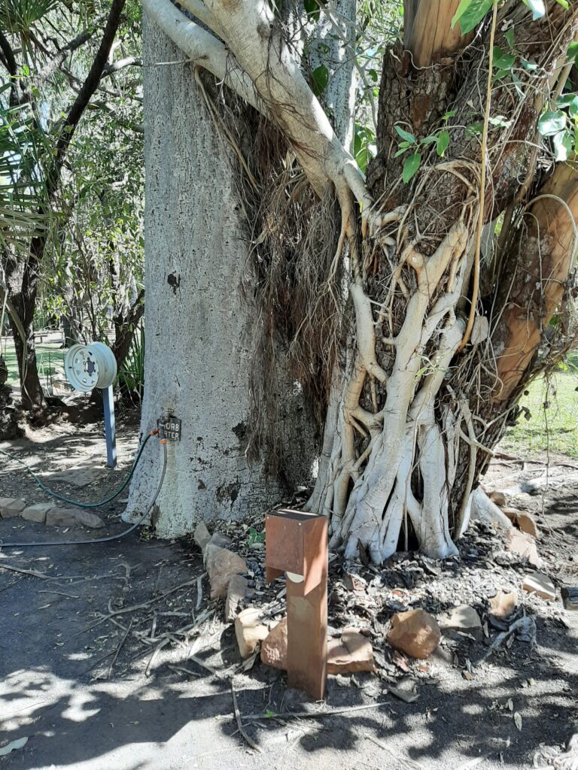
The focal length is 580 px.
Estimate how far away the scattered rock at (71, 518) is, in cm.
390.2
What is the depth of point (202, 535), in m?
3.44
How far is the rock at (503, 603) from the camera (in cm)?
277.8
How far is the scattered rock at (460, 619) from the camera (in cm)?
268.2
